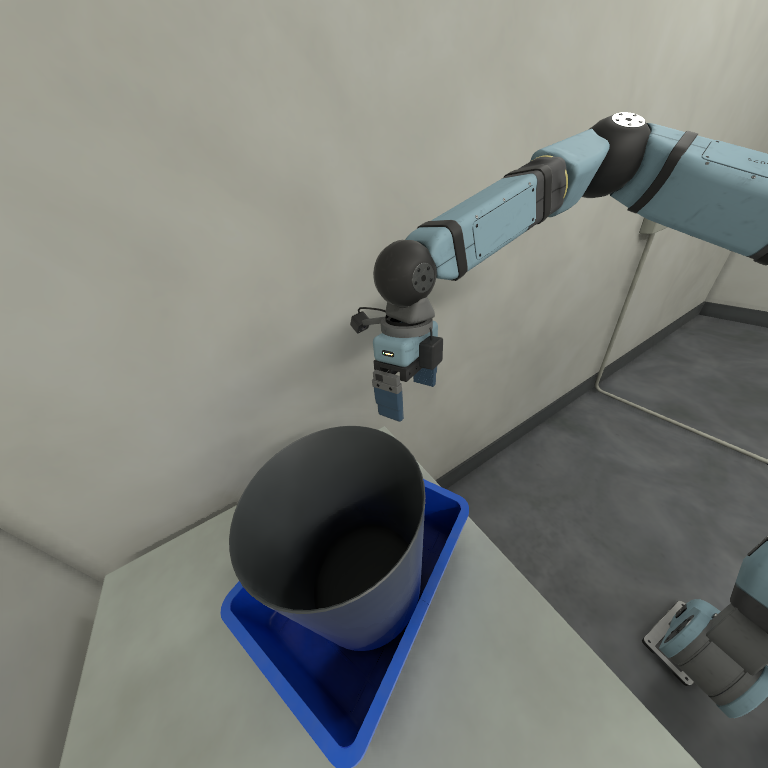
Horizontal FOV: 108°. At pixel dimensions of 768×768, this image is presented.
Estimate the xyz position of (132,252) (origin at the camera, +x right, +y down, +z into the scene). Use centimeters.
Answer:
(-44.8, -23.4, 49.6)

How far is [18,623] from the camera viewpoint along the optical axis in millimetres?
533

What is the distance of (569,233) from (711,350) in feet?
6.79

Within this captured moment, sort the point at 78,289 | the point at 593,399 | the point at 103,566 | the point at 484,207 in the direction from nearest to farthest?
the point at 484,207
the point at 78,289
the point at 103,566
the point at 593,399

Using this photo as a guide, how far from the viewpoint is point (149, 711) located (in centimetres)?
44.3

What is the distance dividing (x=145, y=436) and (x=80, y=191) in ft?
1.55

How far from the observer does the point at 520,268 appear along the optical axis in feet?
3.42

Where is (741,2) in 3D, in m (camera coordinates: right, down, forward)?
(1.311, -1.399, 1.020)

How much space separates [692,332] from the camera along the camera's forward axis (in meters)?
2.35

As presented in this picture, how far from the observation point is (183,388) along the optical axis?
63.5 centimetres

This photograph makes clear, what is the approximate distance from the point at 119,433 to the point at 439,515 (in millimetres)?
715

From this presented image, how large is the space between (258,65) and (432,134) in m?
0.39

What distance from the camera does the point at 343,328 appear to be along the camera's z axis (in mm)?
776

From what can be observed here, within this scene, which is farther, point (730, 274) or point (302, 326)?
point (730, 274)

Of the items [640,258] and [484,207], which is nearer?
[484,207]

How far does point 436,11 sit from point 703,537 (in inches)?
77.01

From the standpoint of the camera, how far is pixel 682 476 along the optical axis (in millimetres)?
1381

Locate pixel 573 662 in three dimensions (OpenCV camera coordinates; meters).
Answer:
(0.287, 0.421, 0.421)

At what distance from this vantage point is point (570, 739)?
0.37 metres

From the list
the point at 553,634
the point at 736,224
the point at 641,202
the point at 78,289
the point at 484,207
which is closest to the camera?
the point at 484,207

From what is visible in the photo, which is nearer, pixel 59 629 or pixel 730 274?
pixel 59 629

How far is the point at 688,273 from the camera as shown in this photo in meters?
1.98

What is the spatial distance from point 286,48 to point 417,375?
61.0 centimetres
